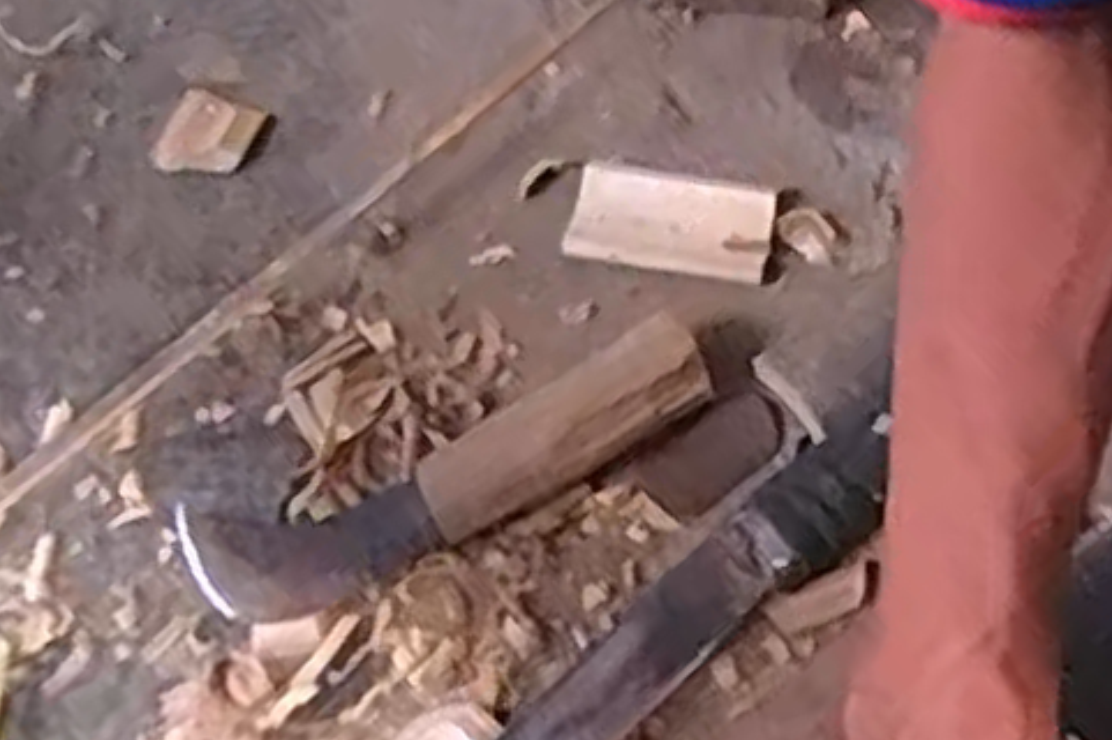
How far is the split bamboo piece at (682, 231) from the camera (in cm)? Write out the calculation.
Edges: (572, 210), (771, 241)
True size ≈ 9.5 cm
Apparent size = √((771 - 572)² + (241 - 210)²) = 201 px
Focal length ≈ 1470 px
Distance = focal length × true size / apparent size = 1470 × 9.5 / 201 = 69.5 cm
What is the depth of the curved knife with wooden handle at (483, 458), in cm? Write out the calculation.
Edges: (192, 580), (711, 377)
True size ≈ 23.5 cm
Apparent size = √((711 - 192)² + (580 - 377)²) = 557 px
Distance = focal length × true size / apparent size = 1470 × 23.5 / 557 = 62.0 cm
